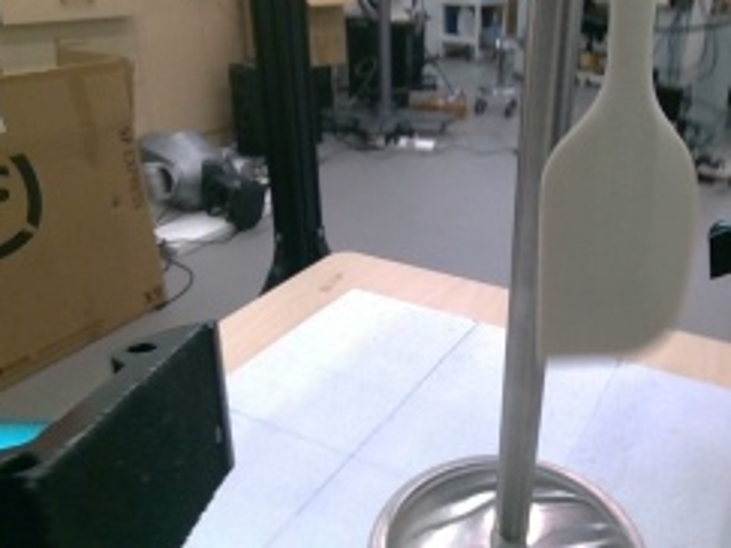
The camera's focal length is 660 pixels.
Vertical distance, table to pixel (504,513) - 2.8 centimeters
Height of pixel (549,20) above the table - 26.2 centimeters
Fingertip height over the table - 21.8 centimeters
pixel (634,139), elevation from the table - 23.4 centimeters
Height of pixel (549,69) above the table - 24.5 centimeters
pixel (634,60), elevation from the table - 25.5 centimeters
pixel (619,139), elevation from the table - 23.4 centimeters
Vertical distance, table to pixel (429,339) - 0.0 centimeters
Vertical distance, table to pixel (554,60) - 24.9 centimeters
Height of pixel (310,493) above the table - 0.0 centimeters
